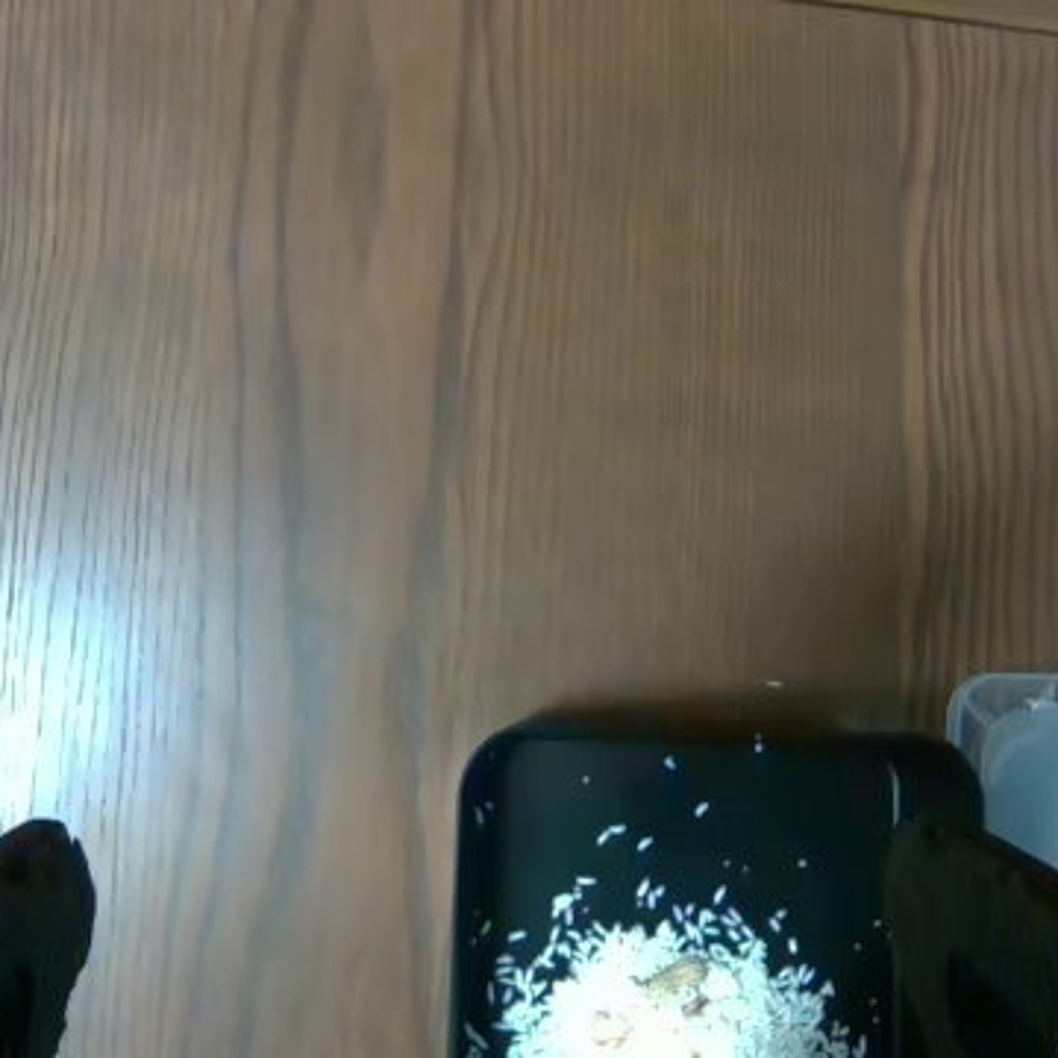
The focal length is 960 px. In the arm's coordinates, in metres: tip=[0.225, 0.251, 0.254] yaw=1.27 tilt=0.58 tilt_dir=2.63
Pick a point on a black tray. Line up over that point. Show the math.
Black tray: pixel (809, 797)
Spot straight below the gripper: (376, 699)
Gap right in the image ≈ 0.169 m
Gap up in the image ≈ -0.038 m
Image right, in the arm's axes = (cos(yaw), sin(yaw)) = (cos(1.27), sin(1.27)) = (0.296, 0.955)
Image up, in the arm's axes = (-sin(yaw), cos(yaw)) = (-0.955, 0.296)
Move = gap right · image right + gap up · image up = 0.169 · (0.296, 0.955) + (-0.038) · (-0.955, 0.296) = (0.086, 0.150) m
New position = tip + move = (0.225, 0.251) + (0.086, 0.150) = (0.311, 0.401) m
Distance to move = √(0.086² + 0.150²) = 0.173 m
Lined up to begin with (within 0.02 m)? 0.173 ≥ 0.02, so no
